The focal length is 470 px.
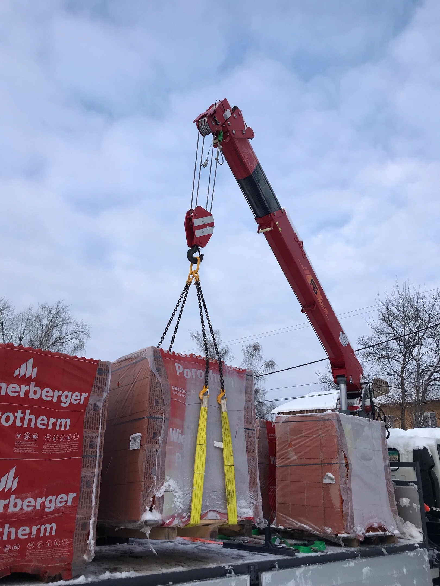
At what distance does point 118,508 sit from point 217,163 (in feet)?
14.4

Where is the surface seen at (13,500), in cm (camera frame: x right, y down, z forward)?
(-117, 119, 270)

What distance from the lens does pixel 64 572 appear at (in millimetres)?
2840

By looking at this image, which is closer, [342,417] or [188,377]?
[188,377]

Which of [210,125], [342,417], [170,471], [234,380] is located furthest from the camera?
[210,125]

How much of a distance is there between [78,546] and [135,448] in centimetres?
75

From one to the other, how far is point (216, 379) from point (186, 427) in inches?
21.7

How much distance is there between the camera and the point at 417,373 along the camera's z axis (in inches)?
824

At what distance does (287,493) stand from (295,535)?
17.3 inches

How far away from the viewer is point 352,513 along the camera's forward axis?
479 centimetres

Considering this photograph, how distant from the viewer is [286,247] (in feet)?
22.2

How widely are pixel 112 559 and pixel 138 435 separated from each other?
3.50 feet

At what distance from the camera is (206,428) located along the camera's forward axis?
3.85 meters

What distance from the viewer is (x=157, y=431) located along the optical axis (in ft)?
11.5

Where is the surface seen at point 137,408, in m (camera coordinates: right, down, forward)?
(-0.65, 0.90, 3.69)

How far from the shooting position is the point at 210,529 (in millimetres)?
3707

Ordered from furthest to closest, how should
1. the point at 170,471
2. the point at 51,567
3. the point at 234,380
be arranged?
the point at 234,380, the point at 170,471, the point at 51,567

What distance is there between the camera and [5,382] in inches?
111

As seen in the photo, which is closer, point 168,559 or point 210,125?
point 168,559

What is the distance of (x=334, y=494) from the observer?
190 inches

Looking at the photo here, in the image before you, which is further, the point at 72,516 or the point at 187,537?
the point at 187,537

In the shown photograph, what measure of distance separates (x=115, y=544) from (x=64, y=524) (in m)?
1.91

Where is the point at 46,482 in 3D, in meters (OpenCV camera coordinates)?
(-1.05, 1.15, 2.86)
